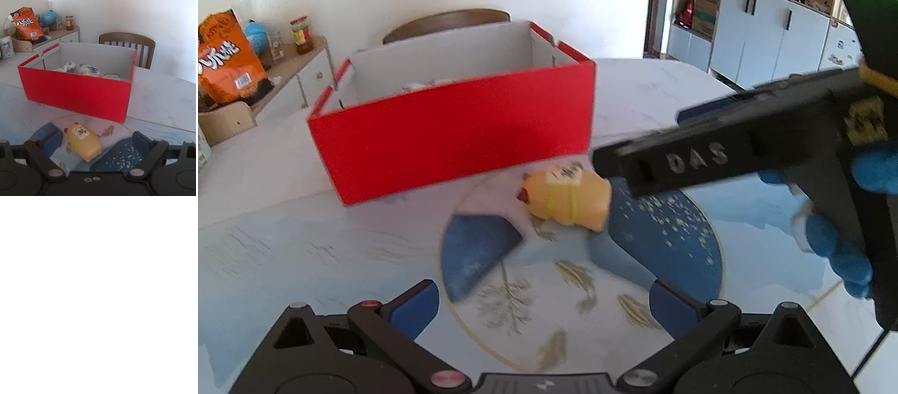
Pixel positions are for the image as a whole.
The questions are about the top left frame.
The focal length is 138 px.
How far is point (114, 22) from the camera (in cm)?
100.0
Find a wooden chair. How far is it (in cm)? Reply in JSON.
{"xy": [128, 38], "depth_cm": 98.8}
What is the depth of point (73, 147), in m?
0.222
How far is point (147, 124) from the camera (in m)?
0.299
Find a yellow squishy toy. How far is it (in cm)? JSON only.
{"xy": [84, 144], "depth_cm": 21.5}
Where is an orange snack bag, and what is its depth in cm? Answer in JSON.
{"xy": [28, 24], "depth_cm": 65.2}
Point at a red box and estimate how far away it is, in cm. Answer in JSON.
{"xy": [78, 92], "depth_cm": 28.2}
